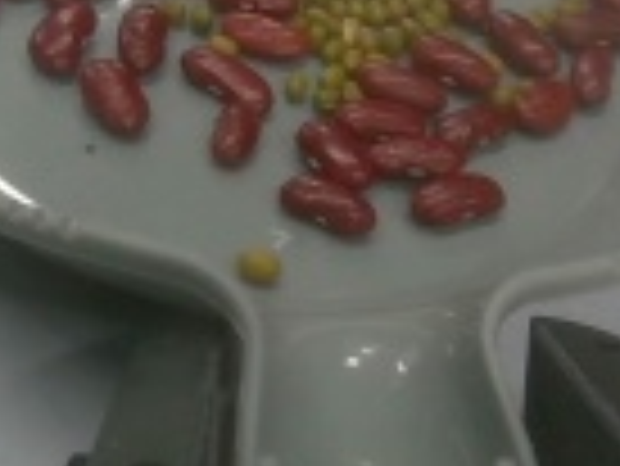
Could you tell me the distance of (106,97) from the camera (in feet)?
0.498

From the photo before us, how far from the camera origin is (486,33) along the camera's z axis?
0.186 m

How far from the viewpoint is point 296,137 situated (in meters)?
0.159

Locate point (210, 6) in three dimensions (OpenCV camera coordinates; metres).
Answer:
(-0.018, -0.039, 0.177)

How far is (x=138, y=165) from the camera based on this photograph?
148 mm

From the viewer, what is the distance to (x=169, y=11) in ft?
0.568

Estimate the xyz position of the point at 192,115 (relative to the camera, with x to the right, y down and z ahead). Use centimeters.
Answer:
(-1.9, -1.9, 16.1)

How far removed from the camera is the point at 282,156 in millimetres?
158

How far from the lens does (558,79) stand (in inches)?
6.99

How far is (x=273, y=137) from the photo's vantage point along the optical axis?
0.528 feet

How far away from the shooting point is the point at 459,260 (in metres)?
0.146
